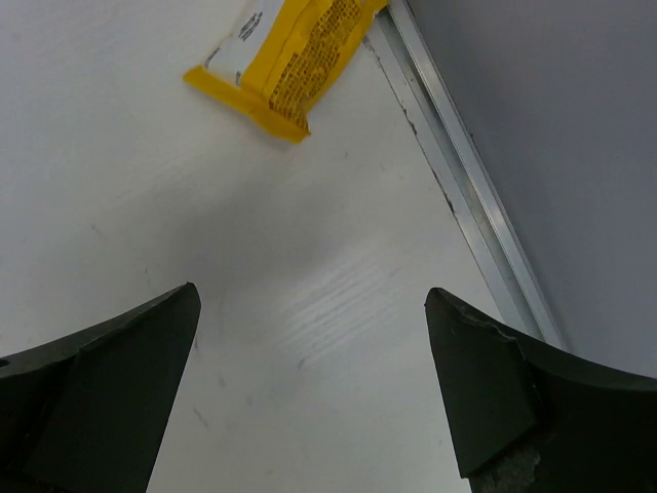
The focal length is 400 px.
The fingertips would draw even with the yellow packet after a forward move of 10.7 centimeters.
In the photo, the yellow packet is found to the left of the gripper.
